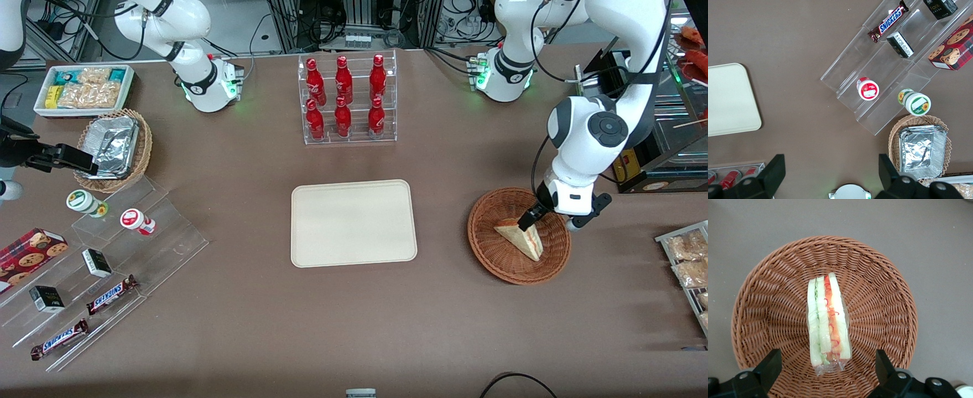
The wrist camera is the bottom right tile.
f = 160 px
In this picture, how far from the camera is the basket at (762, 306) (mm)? It's roughly 274 millimetres from the lens.
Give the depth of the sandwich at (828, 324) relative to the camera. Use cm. About 20.2 centimetres from the camera.
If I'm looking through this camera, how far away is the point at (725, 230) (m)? Approximately 0.286 metres.
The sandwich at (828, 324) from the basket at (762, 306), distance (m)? About 0.140 metres.
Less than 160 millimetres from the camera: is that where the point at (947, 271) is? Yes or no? no
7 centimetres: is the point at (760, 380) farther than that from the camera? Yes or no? yes
